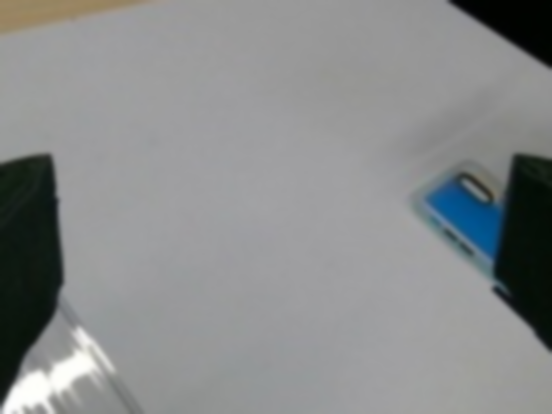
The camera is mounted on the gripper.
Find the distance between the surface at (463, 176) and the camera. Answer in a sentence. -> Its depth is about 42.8 centimetres.
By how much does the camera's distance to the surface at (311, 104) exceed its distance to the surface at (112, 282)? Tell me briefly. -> 14.8 centimetres.
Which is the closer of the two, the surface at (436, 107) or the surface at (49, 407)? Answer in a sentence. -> That's the surface at (49, 407).
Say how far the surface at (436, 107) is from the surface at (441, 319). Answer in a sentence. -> My estimate is 21.4 centimetres.
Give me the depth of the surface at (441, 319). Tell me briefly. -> Close to 33.5 centimetres.
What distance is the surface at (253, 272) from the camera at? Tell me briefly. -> Depth: 32.0 centimetres.
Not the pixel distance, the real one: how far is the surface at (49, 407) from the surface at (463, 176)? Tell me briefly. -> About 31.7 centimetres apart.
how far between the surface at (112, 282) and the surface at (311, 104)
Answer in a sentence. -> My estimate is 21.8 centimetres.
